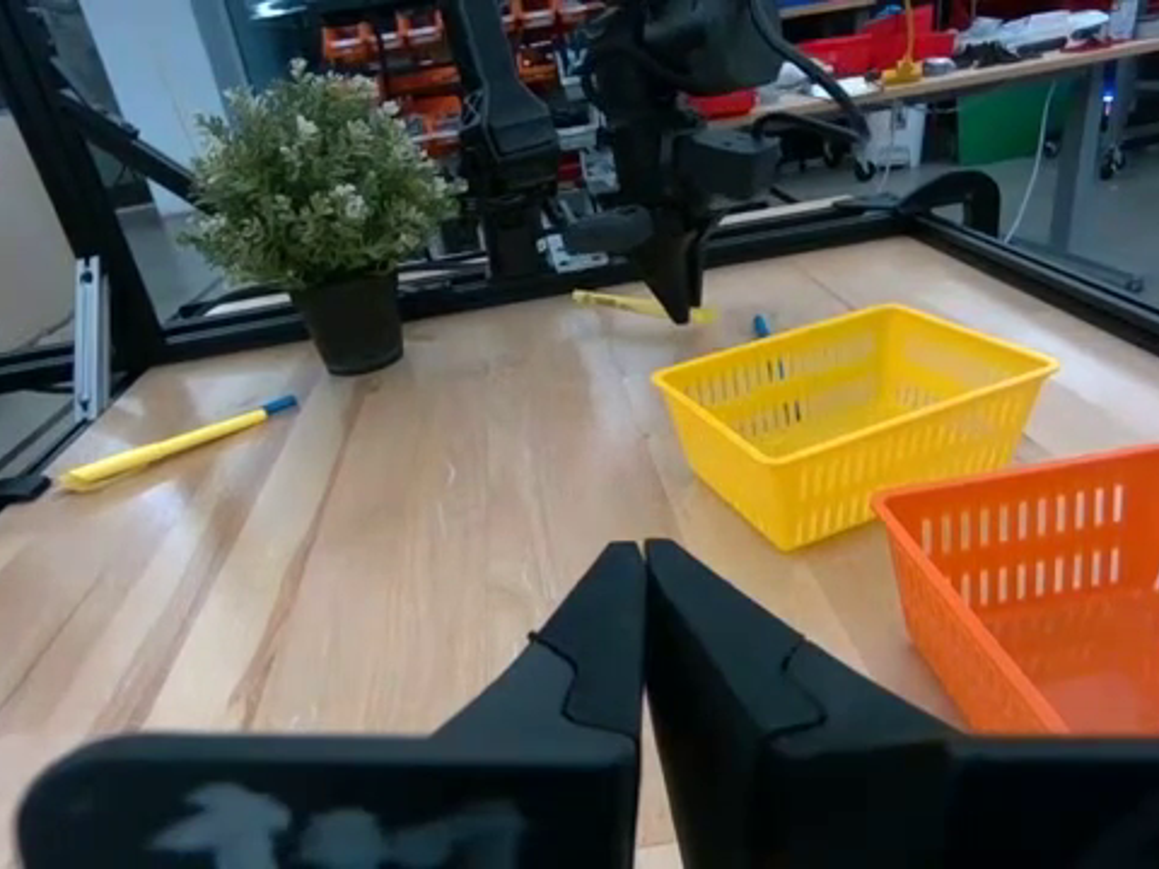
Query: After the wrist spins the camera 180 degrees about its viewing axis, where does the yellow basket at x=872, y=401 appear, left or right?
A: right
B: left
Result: B
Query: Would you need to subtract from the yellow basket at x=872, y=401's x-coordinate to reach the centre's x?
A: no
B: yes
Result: B
